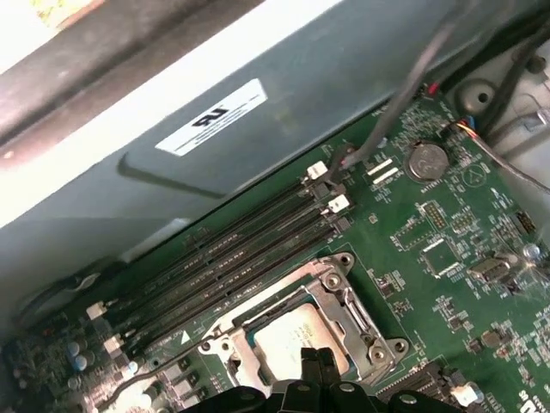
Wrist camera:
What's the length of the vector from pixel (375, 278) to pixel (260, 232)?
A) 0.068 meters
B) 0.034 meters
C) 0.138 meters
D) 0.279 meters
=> A
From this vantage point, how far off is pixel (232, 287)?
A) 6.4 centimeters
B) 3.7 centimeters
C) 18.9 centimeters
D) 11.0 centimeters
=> C
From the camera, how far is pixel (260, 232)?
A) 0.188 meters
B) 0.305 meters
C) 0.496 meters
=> A
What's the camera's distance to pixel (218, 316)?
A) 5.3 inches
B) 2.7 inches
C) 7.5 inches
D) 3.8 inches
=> C
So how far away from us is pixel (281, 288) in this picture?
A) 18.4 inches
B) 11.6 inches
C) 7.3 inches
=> C
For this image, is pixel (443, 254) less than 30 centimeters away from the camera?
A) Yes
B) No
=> A
